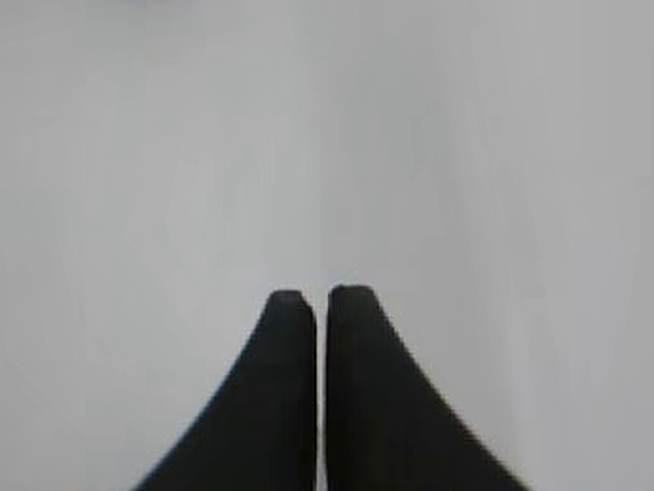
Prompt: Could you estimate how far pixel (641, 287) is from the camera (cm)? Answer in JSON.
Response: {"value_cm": 37.6}

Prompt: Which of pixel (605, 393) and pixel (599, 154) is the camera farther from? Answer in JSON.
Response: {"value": "pixel (599, 154)"}

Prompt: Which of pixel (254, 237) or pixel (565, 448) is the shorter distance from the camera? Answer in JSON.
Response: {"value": "pixel (565, 448)"}

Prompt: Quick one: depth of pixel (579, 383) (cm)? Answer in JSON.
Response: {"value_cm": 35.9}

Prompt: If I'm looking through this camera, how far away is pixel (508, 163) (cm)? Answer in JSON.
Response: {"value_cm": 41.2}

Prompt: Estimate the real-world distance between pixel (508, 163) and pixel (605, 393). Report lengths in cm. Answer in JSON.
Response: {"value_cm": 11.0}

